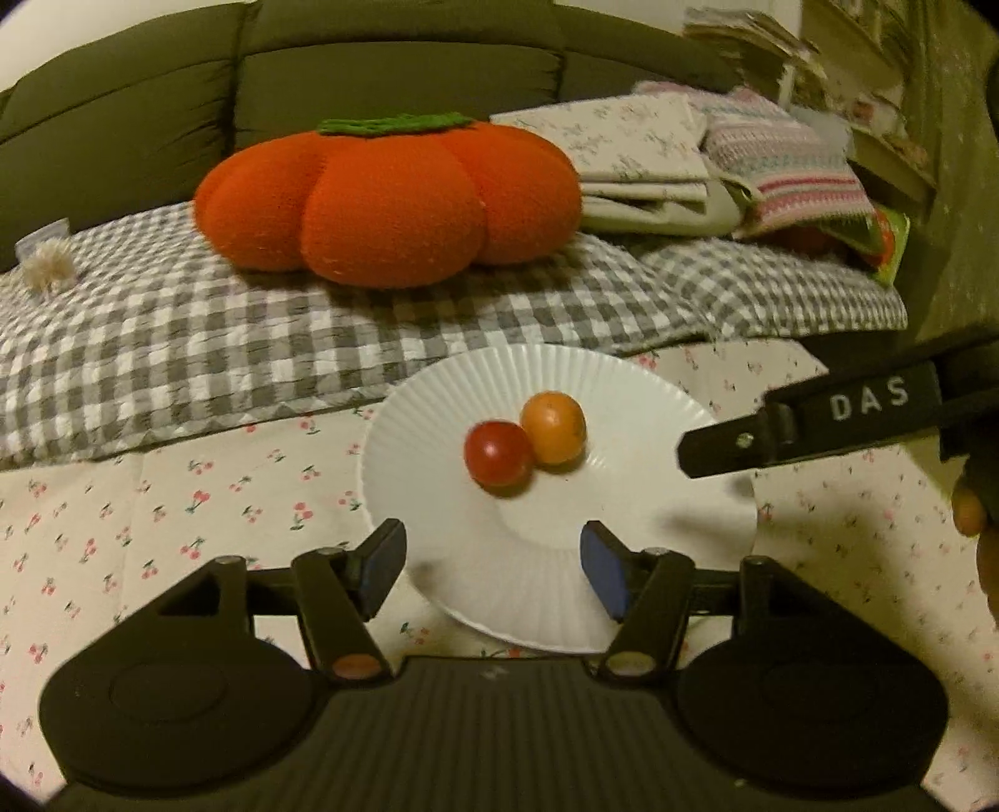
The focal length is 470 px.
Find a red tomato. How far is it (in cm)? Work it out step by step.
Pixel: (497, 446)
Opposite edges: (464, 454), (532, 454)
Span in the image = 532 - 464 = 68 px
Physical span ≈ 3.8 cm
Distance from the camera = focal length × physical span / span in the image = 470 × 3.8 / 68 = 26.3 cm
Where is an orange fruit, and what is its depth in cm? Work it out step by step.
Pixel: (553, 421)
Opposite edges: (540, 393), (570, 461)
Span in the image = √((570 - 540)² + (461 - 393)²) = 74 px
Physical span ≈ 4.3 cm
Distance from the camera = focal length × physical span / span in the image = 470 × 4.3 / 74 = 27.3 cm
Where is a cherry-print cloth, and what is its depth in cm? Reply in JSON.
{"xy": [102, 539], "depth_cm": 20.7}
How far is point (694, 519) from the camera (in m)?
0.24
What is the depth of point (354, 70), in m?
0.60
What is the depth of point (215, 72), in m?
0.52
